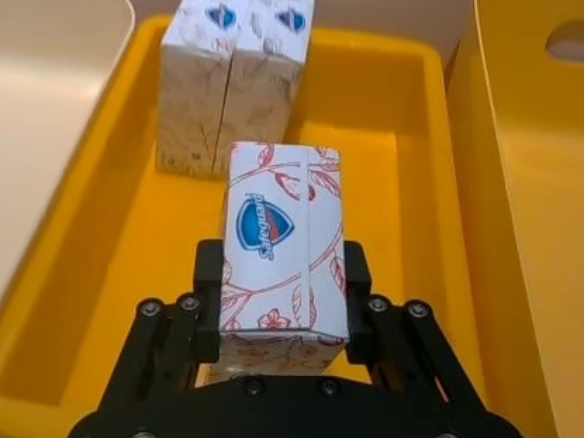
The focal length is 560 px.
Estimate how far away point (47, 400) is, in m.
0.23
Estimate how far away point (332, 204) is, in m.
0.16
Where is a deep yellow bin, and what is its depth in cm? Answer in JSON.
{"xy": [573, 149], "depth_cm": 36.7}
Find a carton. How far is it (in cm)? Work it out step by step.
Pixel: (282, 318)
Opposite edges: (226, 260), (344, 268)
Size in the image = sqrt((344 - 226)^2 + (268 - 260)^2) = 118 px
True size ≈ 3.2 cm
Distance from the camera = focal length * true size / size in the image = 560 * 3.2 / 118 = 15.2 cm
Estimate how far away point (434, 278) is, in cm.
24.0
